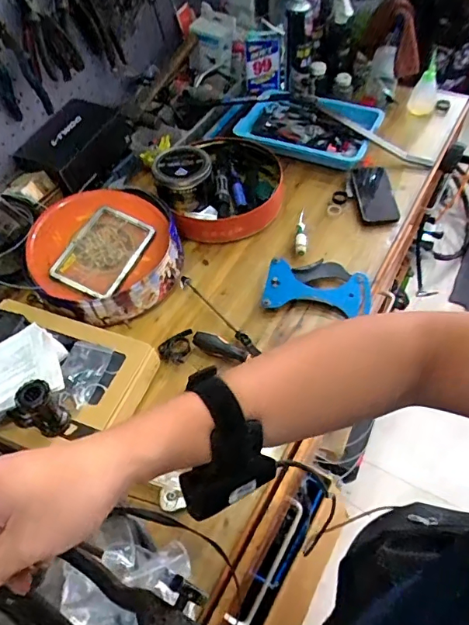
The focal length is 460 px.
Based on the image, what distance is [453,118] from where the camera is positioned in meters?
1.388

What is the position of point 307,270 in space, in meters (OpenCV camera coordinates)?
(0.144, -0.083, 0.907)

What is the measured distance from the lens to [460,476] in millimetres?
1414

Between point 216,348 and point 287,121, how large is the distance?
702 millimetres

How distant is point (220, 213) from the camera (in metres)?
1.029

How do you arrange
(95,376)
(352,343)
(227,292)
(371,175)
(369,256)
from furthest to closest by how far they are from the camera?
(371,175)
(369,256)
(227,292)
(95,376)
(352,343)

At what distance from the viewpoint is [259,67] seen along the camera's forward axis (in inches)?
46.15

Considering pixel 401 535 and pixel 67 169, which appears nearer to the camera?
pixel 401 535

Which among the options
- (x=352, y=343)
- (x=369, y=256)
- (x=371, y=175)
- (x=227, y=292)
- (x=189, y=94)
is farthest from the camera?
(x=189, y=94)

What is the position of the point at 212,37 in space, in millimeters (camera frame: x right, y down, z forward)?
(-55, -690, 1161)

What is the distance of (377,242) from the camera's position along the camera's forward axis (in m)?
1.008

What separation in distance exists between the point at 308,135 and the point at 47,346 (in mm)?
837

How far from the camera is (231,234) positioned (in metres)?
0.991

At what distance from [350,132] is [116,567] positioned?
3.457 feet

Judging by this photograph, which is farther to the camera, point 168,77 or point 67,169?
point 168,77

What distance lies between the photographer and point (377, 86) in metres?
1.318

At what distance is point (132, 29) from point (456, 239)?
1805 millimetres

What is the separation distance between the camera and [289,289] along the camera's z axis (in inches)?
34.11

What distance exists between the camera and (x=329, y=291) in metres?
0.885

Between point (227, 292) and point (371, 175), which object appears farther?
point (371, 175)

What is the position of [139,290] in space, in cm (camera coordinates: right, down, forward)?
(-17.1, -4.0, 83.3)

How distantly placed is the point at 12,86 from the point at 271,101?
590 millimetres

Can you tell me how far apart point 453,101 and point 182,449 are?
1.428 metres
